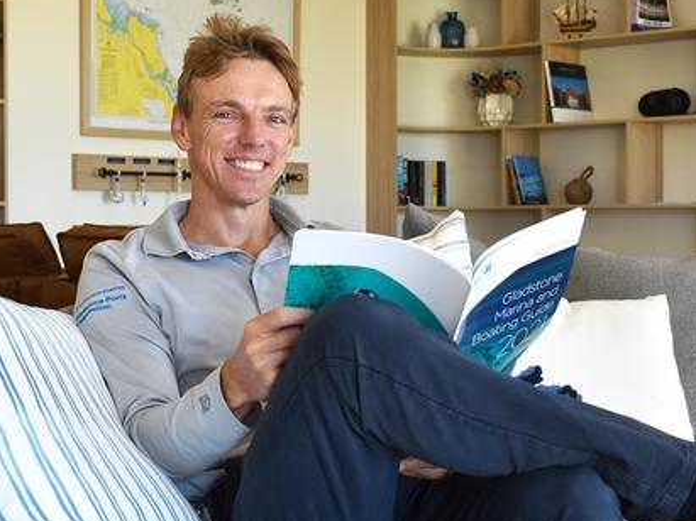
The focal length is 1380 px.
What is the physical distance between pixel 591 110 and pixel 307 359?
6012 millimetres

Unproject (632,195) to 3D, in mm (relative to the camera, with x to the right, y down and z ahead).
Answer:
(1457, -334, 7080)

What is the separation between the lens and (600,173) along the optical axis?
736 cm

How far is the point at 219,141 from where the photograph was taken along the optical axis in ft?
7.19

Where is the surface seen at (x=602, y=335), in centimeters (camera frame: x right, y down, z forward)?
(45, 13, 245)

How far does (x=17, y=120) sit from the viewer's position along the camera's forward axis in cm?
637

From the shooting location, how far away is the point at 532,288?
5.67 feet

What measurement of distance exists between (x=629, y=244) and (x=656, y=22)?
1156 millimetres

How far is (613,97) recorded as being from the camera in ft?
24.1

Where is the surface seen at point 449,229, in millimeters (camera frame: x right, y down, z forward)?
(145, -45, 1968)

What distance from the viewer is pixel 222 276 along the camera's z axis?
2141mm

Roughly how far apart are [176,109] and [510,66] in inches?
219

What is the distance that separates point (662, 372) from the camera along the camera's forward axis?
2417 mm

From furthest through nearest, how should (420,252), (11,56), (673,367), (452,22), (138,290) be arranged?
(452,22)
(11,56)
(673,367)
(138,290)
(420,252)

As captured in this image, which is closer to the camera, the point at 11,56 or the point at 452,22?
the point at 11,56

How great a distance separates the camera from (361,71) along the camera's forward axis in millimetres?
7639

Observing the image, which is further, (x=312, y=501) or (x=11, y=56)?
(x=11, y=56)

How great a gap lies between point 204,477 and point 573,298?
40.3 inches

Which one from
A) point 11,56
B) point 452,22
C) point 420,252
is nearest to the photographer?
point 420,252

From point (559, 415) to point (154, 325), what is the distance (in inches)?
28.2

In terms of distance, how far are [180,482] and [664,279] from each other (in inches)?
43.9

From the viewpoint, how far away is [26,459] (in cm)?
156

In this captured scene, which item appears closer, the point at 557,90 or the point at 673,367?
the point at 673,367
